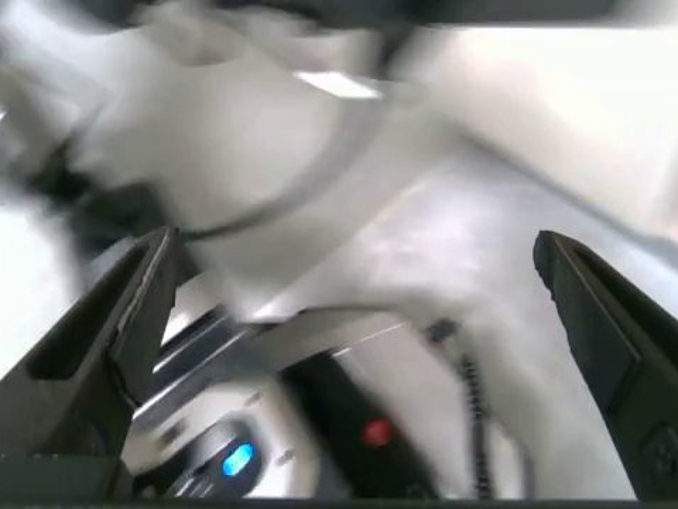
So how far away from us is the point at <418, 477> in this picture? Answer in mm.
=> 520 mm.
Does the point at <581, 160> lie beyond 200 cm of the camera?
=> No.
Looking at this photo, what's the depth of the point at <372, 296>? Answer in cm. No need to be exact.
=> 92 cm.
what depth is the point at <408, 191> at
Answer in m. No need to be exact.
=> 0.98 m.
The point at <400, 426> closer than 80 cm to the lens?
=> Yes.
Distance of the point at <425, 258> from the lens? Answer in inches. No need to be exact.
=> 36 in.
